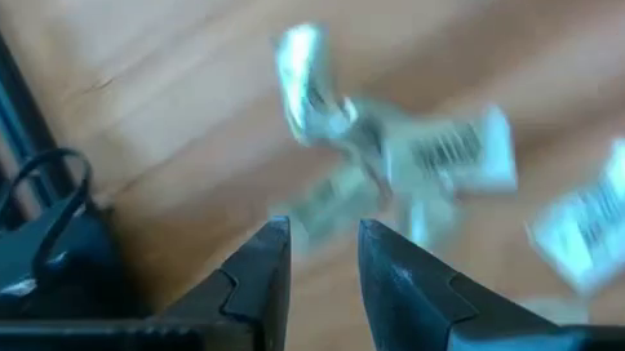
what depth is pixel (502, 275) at 22.7 cm
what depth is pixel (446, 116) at 22.2 cm
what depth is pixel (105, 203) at 28.0 cm
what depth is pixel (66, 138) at 28.1 cm
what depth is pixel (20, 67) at 28.1 cm
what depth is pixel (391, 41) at 22.3 cm
